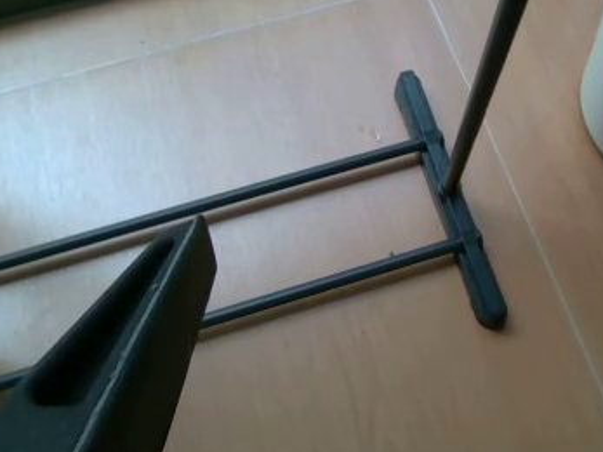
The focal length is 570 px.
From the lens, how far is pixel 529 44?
0.898 meters

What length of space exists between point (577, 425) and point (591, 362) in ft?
0.278

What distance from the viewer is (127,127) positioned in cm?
91.8

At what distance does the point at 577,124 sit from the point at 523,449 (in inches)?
19.38

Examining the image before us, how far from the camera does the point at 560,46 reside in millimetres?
892

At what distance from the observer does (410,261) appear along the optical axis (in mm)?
765

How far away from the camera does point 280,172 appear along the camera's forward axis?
85.5 cm

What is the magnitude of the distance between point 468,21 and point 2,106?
2.454ft

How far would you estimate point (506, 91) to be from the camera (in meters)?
0.865

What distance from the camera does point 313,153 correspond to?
0.862m

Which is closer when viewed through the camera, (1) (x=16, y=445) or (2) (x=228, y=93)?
(1) (x=16, y=445)

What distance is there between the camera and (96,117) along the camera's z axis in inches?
36.66

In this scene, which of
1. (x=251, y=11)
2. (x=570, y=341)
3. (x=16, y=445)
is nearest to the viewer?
(x=16, y=445)

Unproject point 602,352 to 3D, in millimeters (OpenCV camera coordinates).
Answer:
(399, 167, 698)

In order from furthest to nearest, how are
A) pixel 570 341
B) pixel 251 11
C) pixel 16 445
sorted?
1. pixel 251 11
2. pixel 570 341
3. pixel 16 445

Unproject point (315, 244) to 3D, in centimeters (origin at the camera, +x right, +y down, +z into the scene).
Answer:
(2.2, 2.6, 80.5)

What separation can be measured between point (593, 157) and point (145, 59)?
0.717m

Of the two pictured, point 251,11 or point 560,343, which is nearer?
point 560,343

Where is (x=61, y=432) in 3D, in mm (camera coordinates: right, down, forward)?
(-56, 49, 140)

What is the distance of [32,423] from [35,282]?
756 mm

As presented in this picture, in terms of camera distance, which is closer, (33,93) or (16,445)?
(16,445)

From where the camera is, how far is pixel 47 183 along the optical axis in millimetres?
896

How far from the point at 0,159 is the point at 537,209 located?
798 mm
